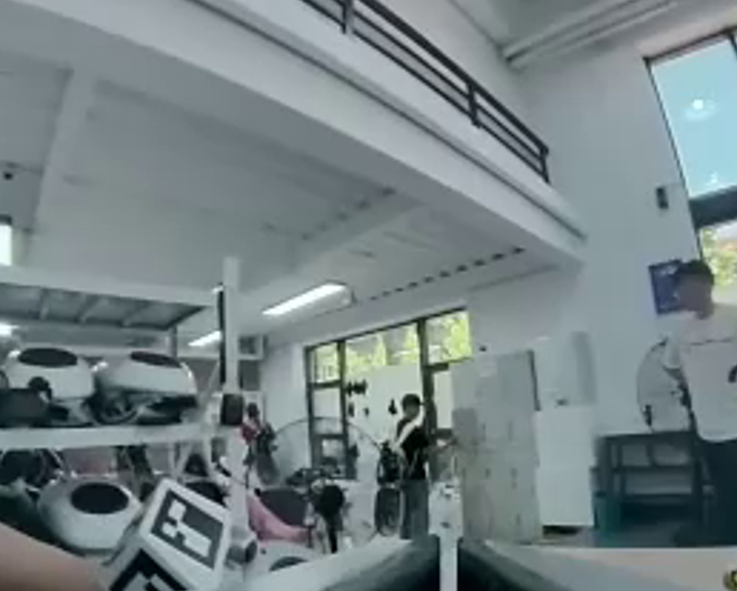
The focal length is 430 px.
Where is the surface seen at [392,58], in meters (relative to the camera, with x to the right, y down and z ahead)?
(0.121, -1.596, 2.744)

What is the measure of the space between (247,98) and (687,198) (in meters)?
3.651

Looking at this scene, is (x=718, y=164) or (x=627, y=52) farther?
(x=627, y=52)

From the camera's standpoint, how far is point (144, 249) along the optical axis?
3.417 meters

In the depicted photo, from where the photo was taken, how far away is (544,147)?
164.01 inches

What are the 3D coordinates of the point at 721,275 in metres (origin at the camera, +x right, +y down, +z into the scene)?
(3.054, -0.233, 3.006)

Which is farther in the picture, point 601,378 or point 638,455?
point 601,378

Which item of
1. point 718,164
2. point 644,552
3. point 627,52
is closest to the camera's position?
point 644,552

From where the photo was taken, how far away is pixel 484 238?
155.71 inches

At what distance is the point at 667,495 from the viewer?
2708 millimetres

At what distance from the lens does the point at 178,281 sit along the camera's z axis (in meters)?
4.059

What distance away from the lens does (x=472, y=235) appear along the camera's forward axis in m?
3.858

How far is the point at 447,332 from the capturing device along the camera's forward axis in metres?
5.038

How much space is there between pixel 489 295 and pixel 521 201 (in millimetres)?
1679

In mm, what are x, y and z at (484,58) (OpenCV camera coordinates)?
(1101, -2448, 4036)

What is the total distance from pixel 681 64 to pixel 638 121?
87.9 centimetres

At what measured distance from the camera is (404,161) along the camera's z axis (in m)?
2.139

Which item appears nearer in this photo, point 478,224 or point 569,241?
point 478,224

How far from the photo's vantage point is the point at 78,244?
3.139 m

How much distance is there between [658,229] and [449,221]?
1923 millimetres

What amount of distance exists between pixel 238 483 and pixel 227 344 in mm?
455

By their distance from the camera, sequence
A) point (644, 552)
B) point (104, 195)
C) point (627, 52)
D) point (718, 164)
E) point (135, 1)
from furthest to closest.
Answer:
point (627, 52) > point (718, 164) > point (104, 195) > point (135, 1) > point (644, 552)

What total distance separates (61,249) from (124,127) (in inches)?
61.59
